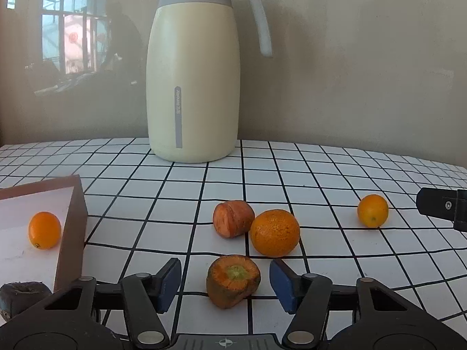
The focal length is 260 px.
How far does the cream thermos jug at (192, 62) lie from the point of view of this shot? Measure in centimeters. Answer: 27.1 cm
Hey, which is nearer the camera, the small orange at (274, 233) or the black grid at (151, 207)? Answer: the small orange
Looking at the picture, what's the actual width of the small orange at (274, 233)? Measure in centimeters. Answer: 3.8 cm
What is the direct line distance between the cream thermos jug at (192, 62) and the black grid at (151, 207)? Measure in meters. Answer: 0.176 m
